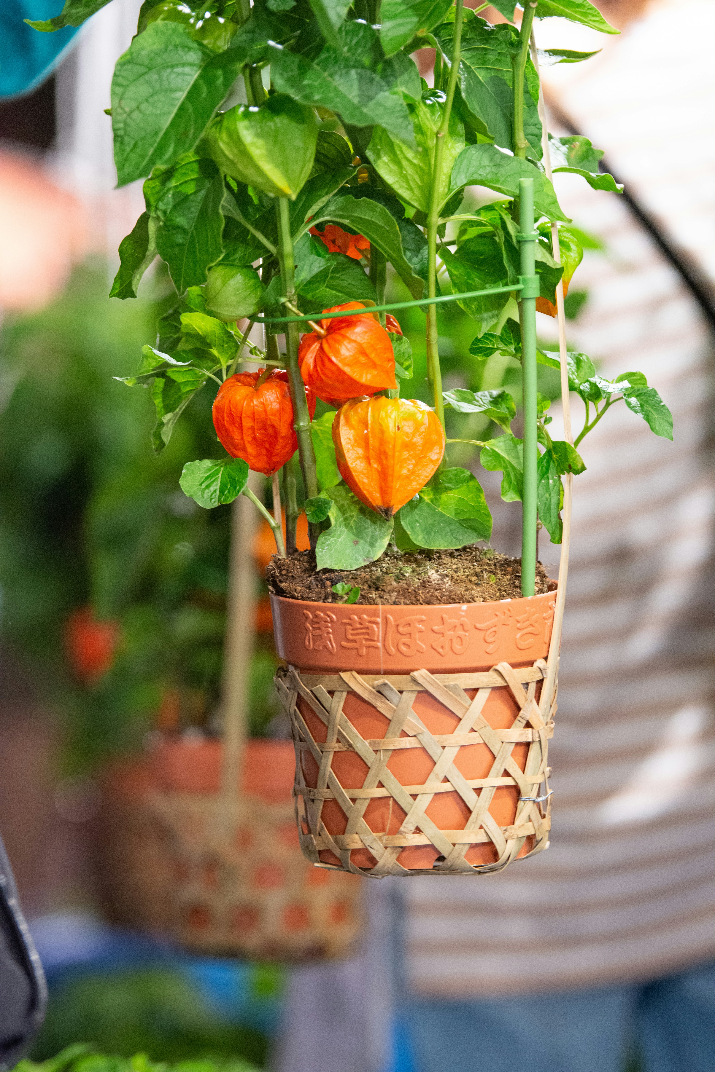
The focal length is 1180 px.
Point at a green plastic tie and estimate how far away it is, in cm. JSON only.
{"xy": [391, 304], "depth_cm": 57.1}
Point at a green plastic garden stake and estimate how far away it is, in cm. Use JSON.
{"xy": [527, 388], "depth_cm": 62.3}
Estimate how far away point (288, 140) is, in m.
0.55
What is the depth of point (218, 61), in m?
0.53
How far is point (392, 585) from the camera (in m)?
0.63
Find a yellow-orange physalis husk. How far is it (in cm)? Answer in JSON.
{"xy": [387, 449], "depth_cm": 59.2}
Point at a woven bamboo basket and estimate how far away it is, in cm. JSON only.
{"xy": [427, 719], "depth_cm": 61.1}
